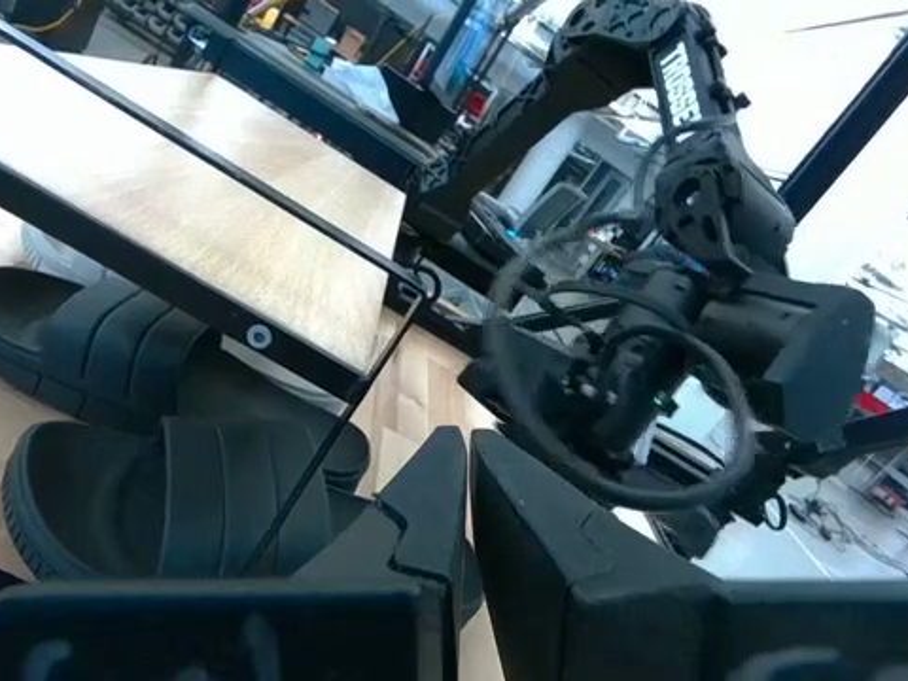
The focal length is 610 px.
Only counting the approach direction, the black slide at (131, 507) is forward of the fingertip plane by 10.1 cm.
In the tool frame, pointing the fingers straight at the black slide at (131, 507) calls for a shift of 11.8 cm left and 8.3 cm down.
